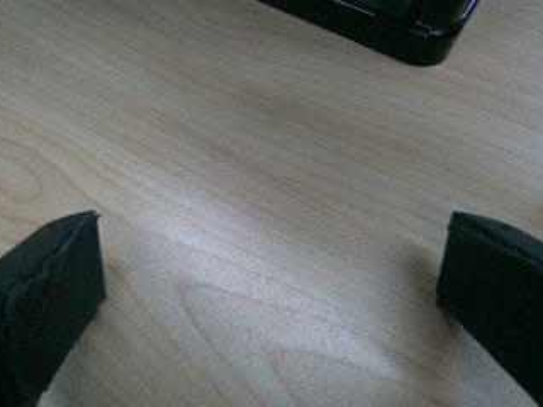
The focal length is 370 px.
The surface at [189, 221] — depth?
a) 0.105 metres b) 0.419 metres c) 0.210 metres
a
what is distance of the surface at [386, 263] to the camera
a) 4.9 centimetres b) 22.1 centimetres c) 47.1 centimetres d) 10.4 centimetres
d
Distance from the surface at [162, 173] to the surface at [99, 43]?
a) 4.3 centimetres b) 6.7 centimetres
b
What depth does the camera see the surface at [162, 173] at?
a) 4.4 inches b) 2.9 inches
a
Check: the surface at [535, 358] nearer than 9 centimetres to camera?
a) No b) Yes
b
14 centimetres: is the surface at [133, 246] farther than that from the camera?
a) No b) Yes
a
